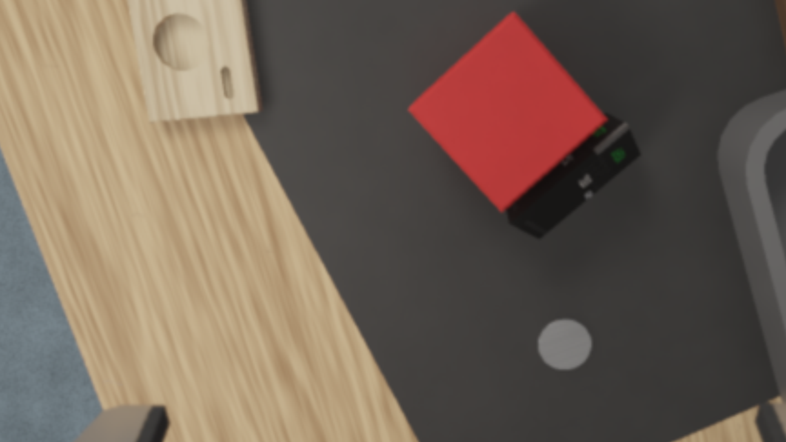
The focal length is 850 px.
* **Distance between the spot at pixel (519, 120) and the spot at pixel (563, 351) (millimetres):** 131 mm
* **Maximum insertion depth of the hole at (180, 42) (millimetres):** 6 mm
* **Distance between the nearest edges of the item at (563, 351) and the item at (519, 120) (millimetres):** 70 mm
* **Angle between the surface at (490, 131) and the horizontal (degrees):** 0 degrees
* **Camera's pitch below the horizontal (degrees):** 77 degrees
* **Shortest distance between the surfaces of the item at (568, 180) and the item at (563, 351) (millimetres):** 41 mm
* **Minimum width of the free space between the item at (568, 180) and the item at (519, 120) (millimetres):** 6 mm
